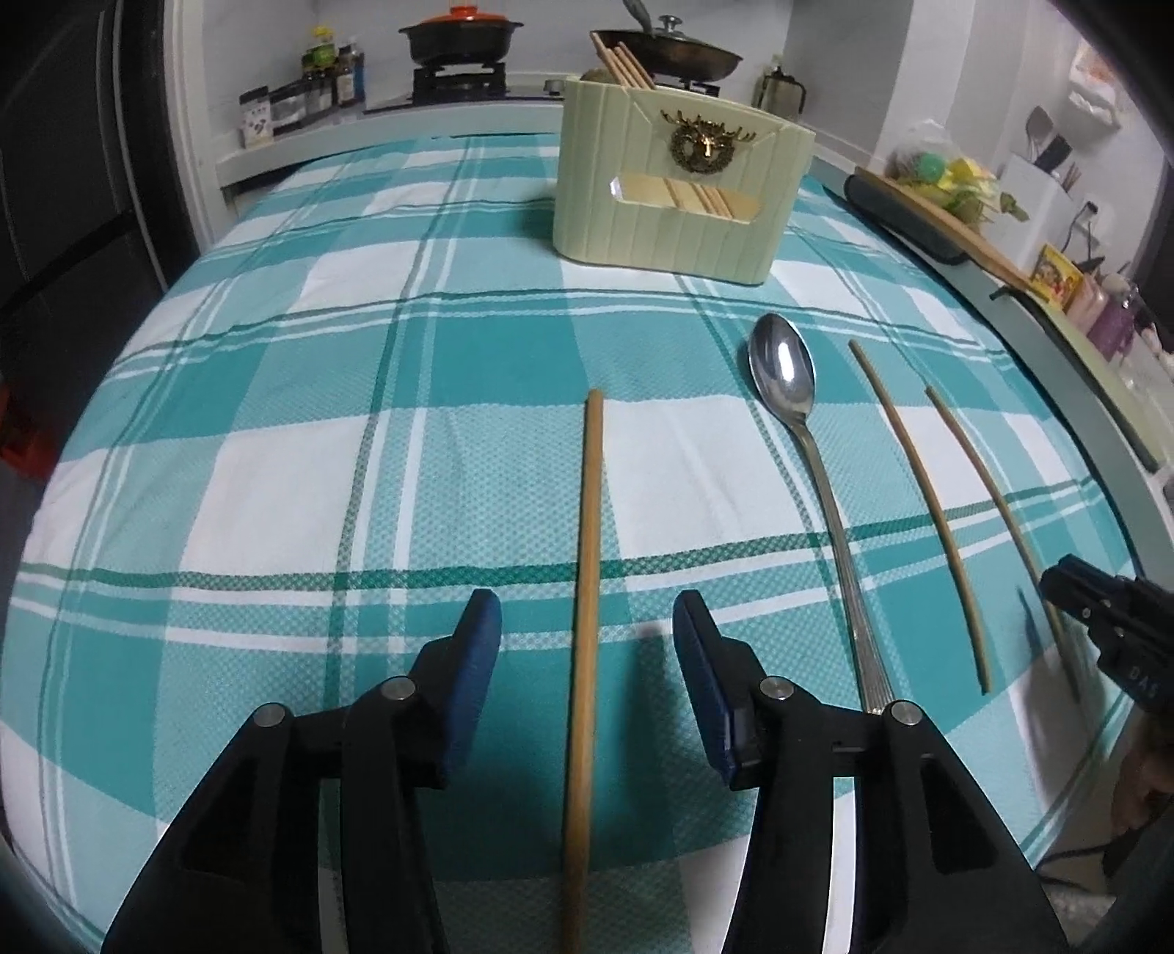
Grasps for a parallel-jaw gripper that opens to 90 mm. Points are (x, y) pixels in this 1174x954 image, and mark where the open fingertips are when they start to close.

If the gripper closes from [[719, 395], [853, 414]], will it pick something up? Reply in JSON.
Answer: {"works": false, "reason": "slips"}

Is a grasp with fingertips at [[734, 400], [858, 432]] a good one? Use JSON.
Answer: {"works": false, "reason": "slips"}

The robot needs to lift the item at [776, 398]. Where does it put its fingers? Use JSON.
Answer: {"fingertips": [[729, 363], [825, 380]]}

